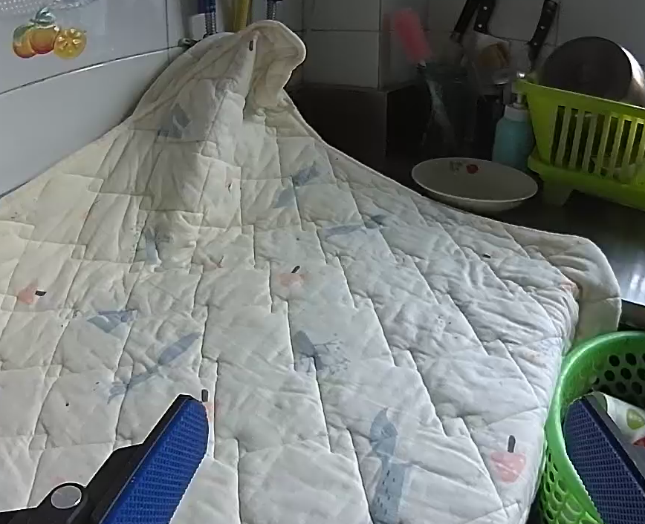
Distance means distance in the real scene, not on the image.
1. Determine the distance from point (336, 412) to point (120, 417).
Taking depth into account, point (336, 412) and point (120, 417) are 16.2 centimetres apart.
2. What depth does the camera see point (120, 417) at?
The camera is separated from point (120, 417) by 30.4 centimetres.
3. For this image, determine the depth of point (49, 367).
Seen from the camera, point (49, 367) lies at a depth of 34.8 centimetres.
4. I need to know which of point (336, 412) and point (508, 300) is farther from the camera.
Of point (336, 412) and point (508, 300), the more distant from the viewpoint is point (508, 300).
5. What depth would a depth sensor at the camera report for point (467, 269)?
From the lens, point (467, 269) is about 45.5 centimetres away.
6. Depth comparison between point (117, 513) and point (73, 24): which is farther?
Of point (117, 513) and point (73, 24), the more remote from the camera is point (73, 24).
